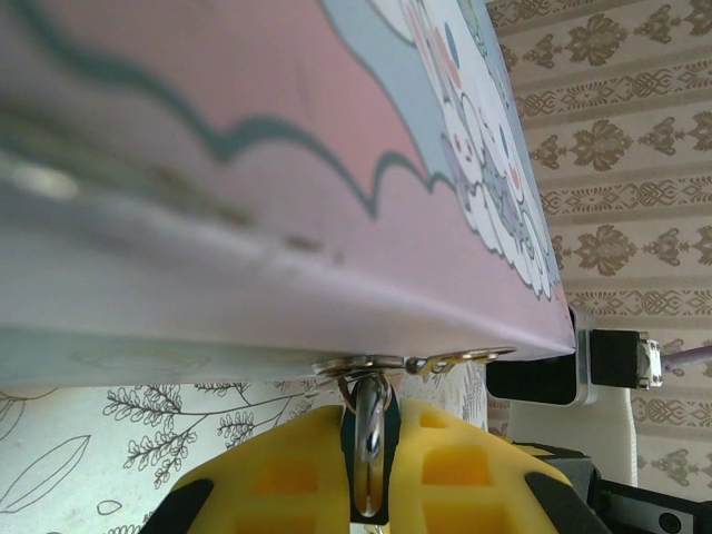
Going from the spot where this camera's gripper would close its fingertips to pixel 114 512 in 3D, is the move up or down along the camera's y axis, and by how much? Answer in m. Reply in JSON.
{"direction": "down", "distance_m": 0.029}

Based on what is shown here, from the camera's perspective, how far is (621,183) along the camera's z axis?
22.42 inches

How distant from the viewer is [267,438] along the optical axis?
7.5cm

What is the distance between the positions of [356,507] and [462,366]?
421 millimetres

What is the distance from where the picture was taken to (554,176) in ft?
1.98

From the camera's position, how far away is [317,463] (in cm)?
6.9

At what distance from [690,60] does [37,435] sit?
2.347 feet

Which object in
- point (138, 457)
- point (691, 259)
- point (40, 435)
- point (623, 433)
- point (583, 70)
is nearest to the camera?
point (40, 435)

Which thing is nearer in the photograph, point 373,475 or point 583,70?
point 373,475

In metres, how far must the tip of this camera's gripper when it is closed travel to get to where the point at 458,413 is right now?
0.39

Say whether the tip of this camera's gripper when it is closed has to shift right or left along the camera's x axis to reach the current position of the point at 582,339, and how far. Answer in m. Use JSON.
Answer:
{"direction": "right", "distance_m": 0.089}

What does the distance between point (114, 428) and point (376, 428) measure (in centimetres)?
7.9

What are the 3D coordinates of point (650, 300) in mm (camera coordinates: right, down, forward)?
(378, 43, 559)

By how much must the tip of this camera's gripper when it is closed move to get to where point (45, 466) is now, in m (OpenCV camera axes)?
(-0.073, 0.011, 0.004)

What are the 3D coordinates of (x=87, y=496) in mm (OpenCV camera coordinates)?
(-67, 56, 106)

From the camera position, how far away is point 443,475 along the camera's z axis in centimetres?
7.2

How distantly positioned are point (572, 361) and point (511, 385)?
2.9 centimetres

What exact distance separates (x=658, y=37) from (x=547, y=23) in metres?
0.14

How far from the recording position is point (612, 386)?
17.3cm

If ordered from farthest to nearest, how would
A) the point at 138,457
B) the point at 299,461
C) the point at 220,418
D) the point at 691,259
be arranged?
the point at 691,259
the point at 220,418
the point at 138,457
the point at 299,461

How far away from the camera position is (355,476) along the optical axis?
0.07 m

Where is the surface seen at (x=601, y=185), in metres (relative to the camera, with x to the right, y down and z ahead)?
(0.325, -0.111, 0.580)

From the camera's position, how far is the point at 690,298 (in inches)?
21.28

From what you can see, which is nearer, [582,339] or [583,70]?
[582,339]

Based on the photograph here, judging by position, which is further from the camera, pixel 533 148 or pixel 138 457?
pixel 533 148

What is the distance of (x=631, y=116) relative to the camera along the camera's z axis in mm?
562

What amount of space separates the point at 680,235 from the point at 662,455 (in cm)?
28.7
